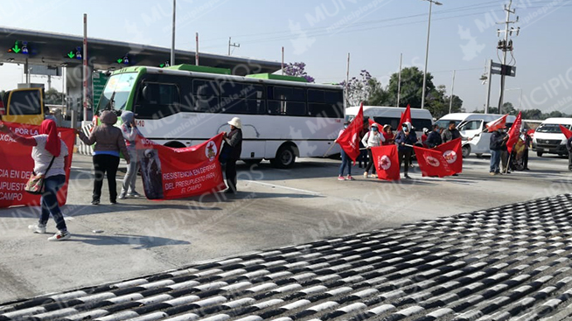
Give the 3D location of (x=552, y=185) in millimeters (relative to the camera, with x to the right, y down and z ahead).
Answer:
(8378, 796, 15919)

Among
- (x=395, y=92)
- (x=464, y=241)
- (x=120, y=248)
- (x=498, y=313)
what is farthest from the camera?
(x=395, y=92)

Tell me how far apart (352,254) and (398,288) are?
1.34 m

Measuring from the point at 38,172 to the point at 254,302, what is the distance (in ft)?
11.8

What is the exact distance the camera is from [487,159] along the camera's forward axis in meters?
26.7

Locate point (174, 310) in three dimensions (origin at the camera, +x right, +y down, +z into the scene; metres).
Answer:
(-0.98, 1.32, 4.43)

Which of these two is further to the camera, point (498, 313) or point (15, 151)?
point (15, 151)

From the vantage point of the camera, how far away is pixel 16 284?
492 cm

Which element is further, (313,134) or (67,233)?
(313,134)

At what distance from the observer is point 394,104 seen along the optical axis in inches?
2335

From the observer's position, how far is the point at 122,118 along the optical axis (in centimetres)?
978

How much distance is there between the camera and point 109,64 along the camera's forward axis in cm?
3832

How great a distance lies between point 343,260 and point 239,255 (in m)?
1.31

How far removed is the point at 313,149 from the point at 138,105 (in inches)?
265

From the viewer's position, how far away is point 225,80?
51.0 feet

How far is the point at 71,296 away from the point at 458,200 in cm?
940

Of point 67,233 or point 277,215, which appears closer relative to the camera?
point 67,233

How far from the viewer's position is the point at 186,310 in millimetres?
4446

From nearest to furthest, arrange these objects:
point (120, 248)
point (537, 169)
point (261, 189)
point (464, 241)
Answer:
point (120, 248)
point (464, 241)
point (261, 189)
point (537, 169)

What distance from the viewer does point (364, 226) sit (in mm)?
8569

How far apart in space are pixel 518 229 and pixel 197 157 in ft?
20.8

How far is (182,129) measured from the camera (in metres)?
14.3

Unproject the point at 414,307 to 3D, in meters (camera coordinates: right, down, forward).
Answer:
(1.21, 1.38, 4.77)
